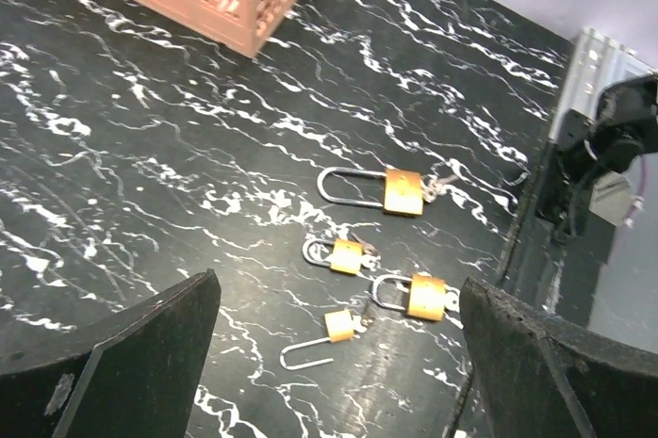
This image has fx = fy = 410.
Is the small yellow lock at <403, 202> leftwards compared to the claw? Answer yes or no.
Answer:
No
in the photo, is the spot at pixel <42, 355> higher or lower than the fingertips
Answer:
Lower
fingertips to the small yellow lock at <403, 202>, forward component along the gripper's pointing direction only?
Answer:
About 25.5 centimetres
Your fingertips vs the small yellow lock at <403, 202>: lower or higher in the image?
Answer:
Lower
